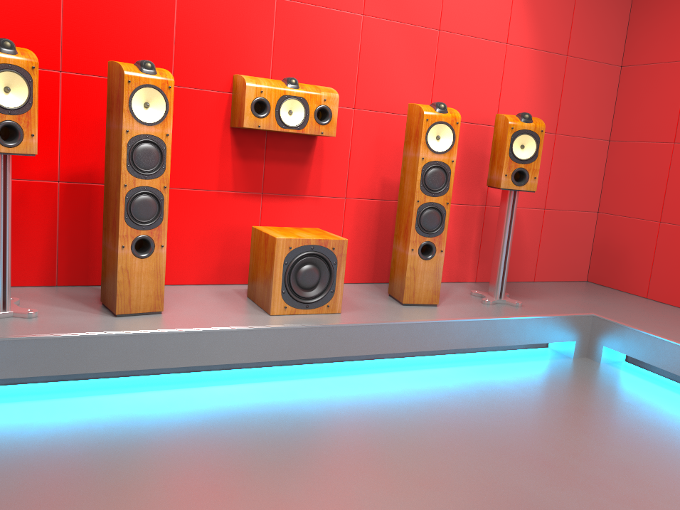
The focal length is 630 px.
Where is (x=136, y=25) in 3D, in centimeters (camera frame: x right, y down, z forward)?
(-95, -107, 295)

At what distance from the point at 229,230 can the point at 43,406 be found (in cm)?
134

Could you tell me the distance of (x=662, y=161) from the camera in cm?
403

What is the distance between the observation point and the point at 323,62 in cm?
338

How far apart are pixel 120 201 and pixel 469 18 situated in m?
2.35

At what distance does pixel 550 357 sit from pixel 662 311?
83cm

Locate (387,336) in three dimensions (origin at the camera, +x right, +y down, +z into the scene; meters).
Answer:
(0.22, 0.38, 2.94)

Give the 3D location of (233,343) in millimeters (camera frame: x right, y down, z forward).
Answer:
(-441, 369, 2613)

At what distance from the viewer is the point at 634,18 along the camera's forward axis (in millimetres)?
4231

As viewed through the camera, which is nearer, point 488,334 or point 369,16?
point 488,334

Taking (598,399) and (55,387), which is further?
(598,399)

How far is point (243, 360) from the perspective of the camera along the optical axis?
265 centimetres

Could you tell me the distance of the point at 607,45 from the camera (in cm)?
423

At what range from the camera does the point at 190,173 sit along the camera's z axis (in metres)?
3.19

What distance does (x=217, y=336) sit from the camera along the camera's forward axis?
2576 mm

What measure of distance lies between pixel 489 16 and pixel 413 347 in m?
2.09

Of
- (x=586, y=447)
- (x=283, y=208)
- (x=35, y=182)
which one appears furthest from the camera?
(x=283, y=208)

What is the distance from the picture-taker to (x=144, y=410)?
2341 millimetres

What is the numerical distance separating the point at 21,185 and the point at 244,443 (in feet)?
5.39

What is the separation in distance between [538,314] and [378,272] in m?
0.94

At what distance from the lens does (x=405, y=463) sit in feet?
6.98

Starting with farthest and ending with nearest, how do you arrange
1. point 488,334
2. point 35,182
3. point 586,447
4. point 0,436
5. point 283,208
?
1. point 283,208
2. point 488,334
3. point 35,182
4. point 586,447
5. point 0,436

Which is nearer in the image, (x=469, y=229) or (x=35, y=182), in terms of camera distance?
(x=35, y=182)
